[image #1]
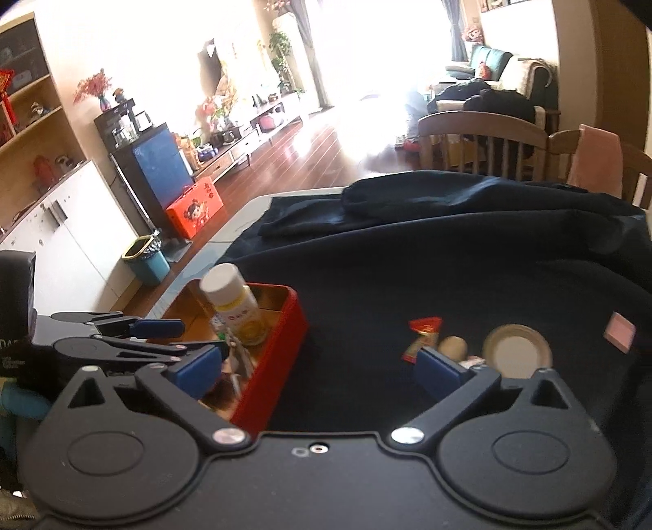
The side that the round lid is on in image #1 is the left.
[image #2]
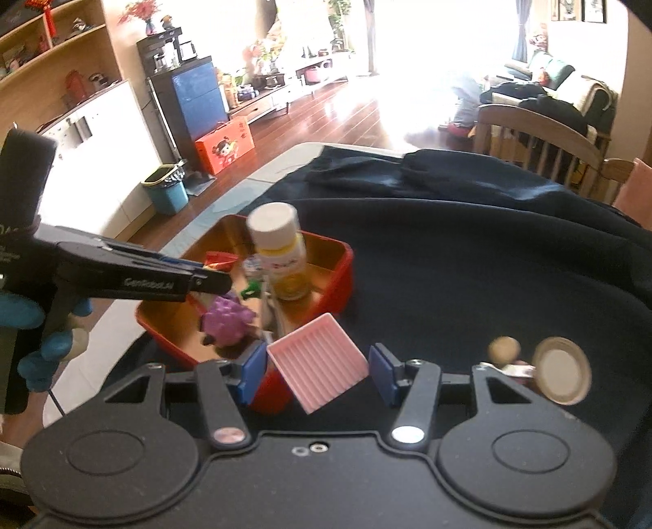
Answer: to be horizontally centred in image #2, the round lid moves left.
